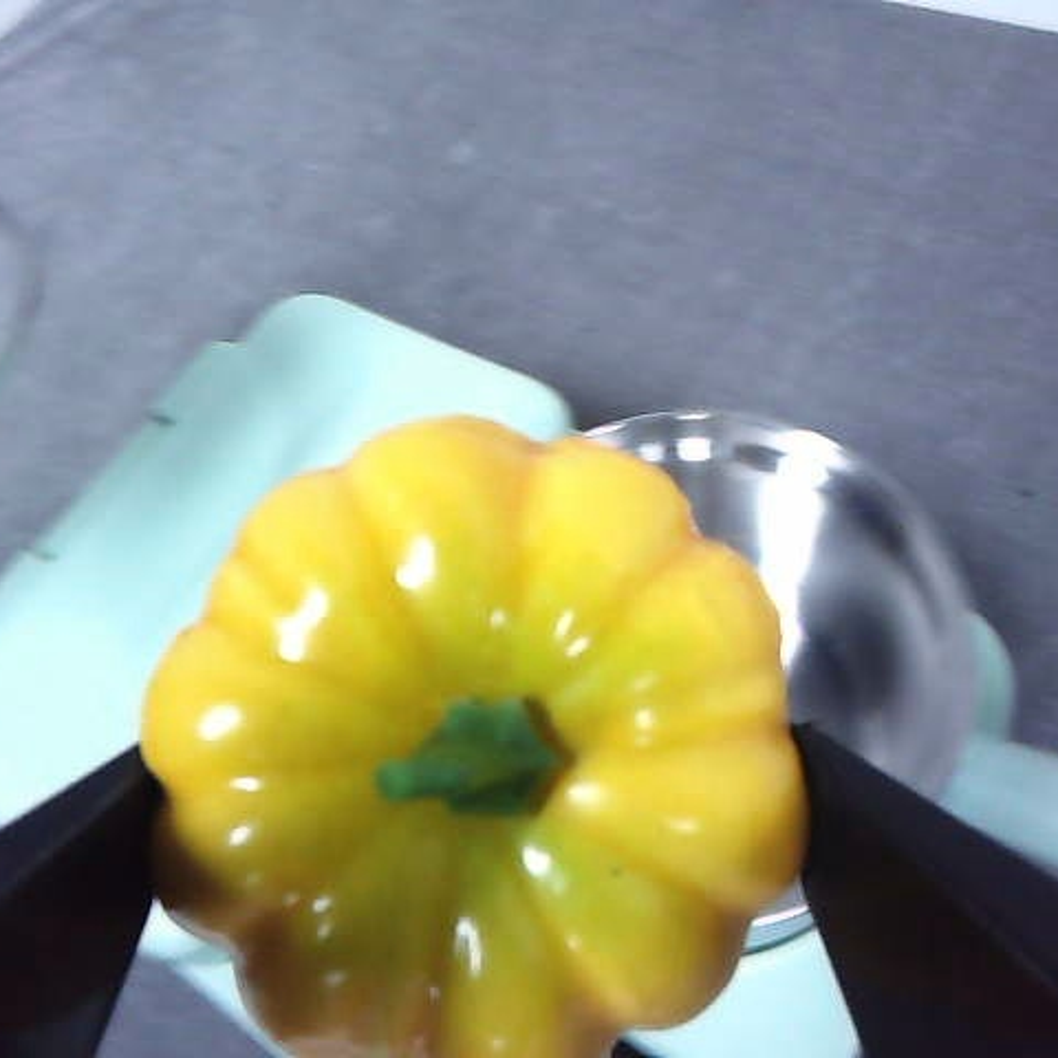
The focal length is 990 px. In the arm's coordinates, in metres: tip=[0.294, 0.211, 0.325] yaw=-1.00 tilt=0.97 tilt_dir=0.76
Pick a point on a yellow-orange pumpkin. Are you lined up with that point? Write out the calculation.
Yellow-orange pumpkin: pixel (470, 730)
Where the gripper would land, going straight down: (484, 764)
Offset right in the picture ≈ 0.005 m
Offset up in the picture ≈ -0.005 m, after correcting for the viewing angle (in raw pixels, the point is above the landing spot)
Picture right, in the arm's axes = (cos(yaw), sin(yaw)) = (cos(-1.00), sin(-1.00)) = (0.540, -0.841)
Picture up, in the arm's axes = (-sin(yaw), cos(yaw)) = (0.841, 0.540)
Move = offset right × picture right + offset up × picture up = 0.005 × (0.540, -0.841) + (-0.005) × (0.841, 0.540) = (-0.002, -0.007) m
Target = tip + move = (0.294, 0.211) + (-0.002, -0.007) = (0.292, 0.204) m
Distance to move = √((-0.002)² + (-0.007)²) = 0.007 m
Lined up (within 0.02 m)? 0.007 < 0.02, so yes
